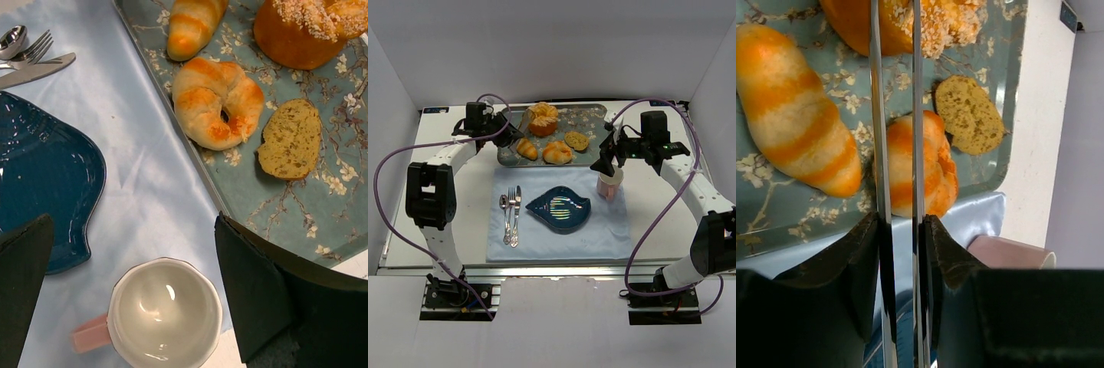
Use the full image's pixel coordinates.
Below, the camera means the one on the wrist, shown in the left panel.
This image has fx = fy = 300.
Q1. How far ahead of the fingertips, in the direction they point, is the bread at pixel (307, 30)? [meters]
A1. Around 0.252 m forward.

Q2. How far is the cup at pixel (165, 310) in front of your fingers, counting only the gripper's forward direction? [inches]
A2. I'd say 0.7 in.

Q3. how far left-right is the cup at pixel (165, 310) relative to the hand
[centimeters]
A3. 2.5 cm to the right, approximately.

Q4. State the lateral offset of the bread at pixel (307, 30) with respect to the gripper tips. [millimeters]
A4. Looks like 178 mm to the right.

